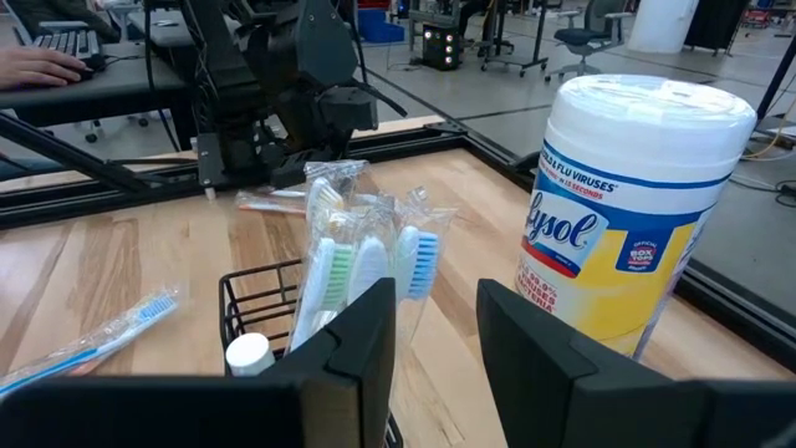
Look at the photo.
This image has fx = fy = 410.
From the fingertips, the distance to the toothbrush located at (418, 243) comes to 47 mm.
In gripper coordinates, the offset from the fingertips to the white cylindrical canister located at (648, 135) is 117 mm right, 27 mm up and 112 mm forward.
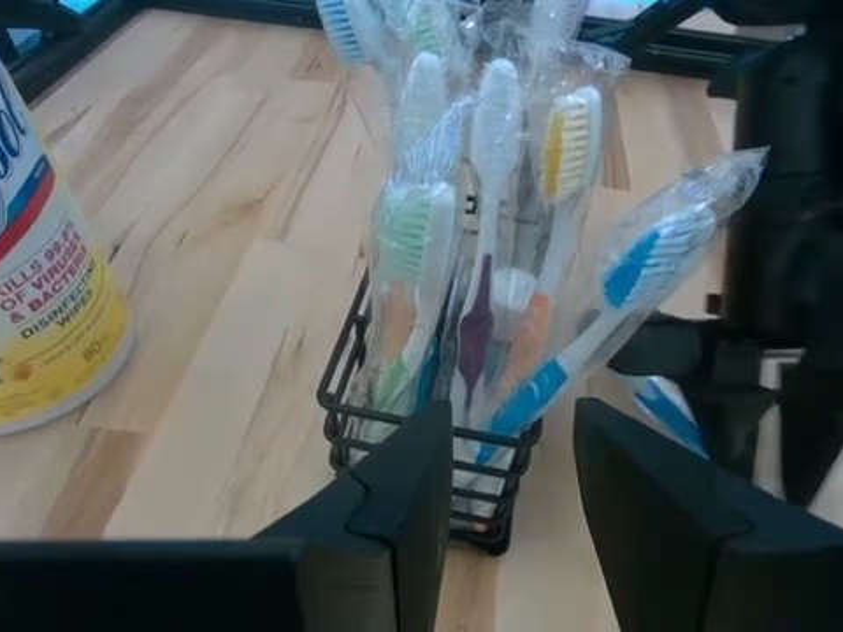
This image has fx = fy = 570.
From the fingertips, the distance to the toothbrush located at (496, 122) comes to 84 mm.
